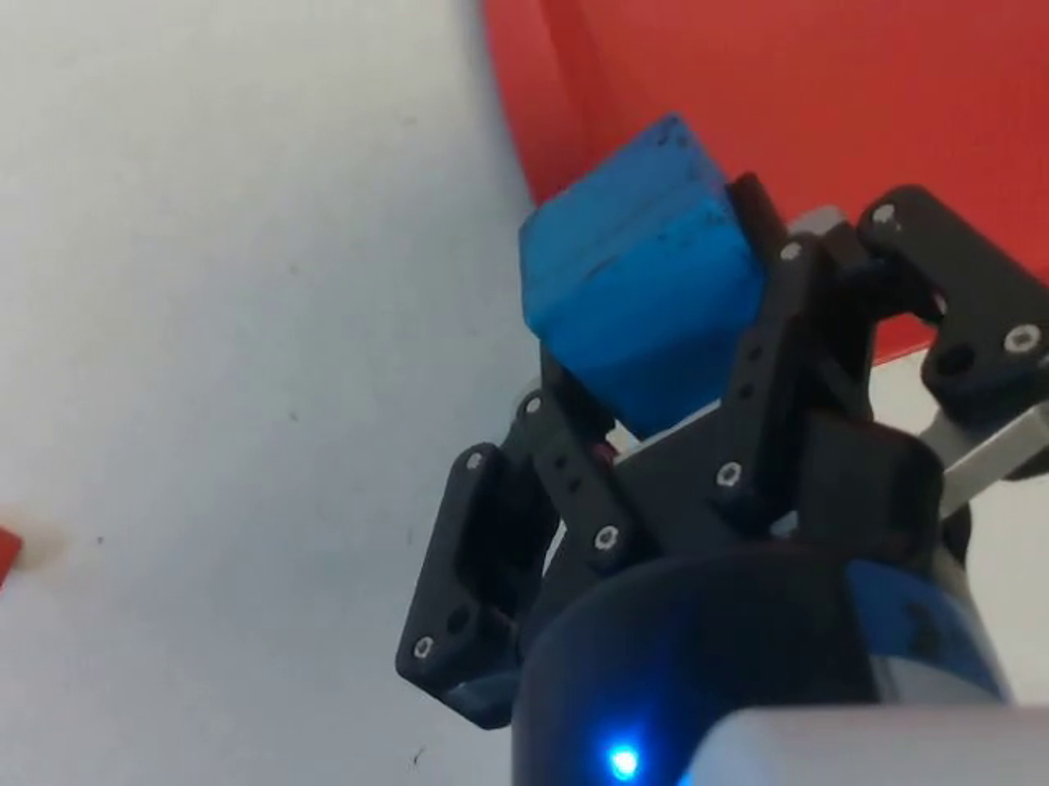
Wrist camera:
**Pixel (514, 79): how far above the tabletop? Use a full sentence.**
Measured up from the tabletop, pixel (514, 79) is at 1.1 inches.

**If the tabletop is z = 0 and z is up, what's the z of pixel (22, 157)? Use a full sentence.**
Measured up from the tabletop, pixel (22, 157) is at 0.0 inches.

